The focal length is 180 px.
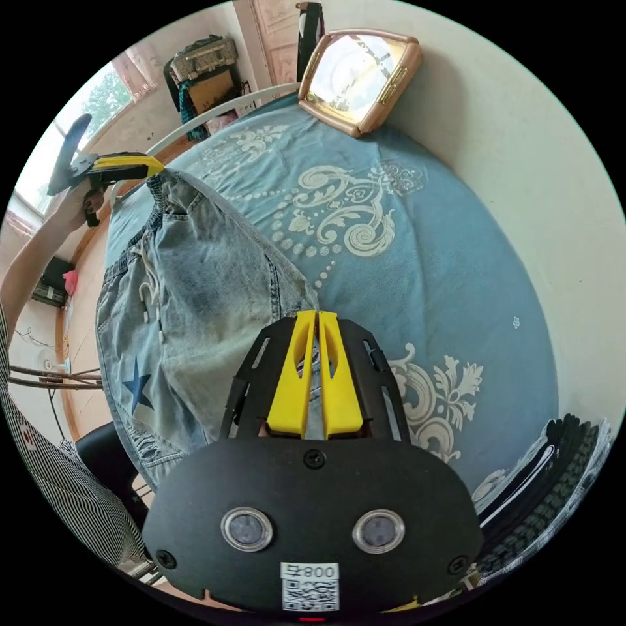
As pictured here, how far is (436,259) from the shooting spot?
0.920 ft

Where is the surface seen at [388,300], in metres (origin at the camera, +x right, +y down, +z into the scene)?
(0.114, -0.028, 0.279)

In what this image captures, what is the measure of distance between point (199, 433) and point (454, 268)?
0.55 m

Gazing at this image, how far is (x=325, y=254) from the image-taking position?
30.1 cm

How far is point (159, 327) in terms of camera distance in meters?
0.27

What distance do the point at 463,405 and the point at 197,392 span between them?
1.459ft

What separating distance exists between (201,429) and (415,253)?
0.49m

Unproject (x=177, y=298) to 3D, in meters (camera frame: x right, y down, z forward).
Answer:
(-0.252, -0.036, 0.275)

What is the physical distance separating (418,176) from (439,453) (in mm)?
578

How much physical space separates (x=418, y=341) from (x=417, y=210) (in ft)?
0.85

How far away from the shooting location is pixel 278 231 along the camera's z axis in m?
0.32

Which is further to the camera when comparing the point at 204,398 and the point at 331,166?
the point at 331,166

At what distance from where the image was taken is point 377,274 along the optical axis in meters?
0.29

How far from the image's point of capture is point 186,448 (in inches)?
9.62

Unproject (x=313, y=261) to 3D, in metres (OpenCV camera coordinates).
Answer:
(-0.006, -0.095, 0.301)

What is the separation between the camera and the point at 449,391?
245 mm

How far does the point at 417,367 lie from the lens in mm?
258

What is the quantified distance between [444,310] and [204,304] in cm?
40.9

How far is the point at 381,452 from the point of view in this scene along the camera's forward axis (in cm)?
4.6
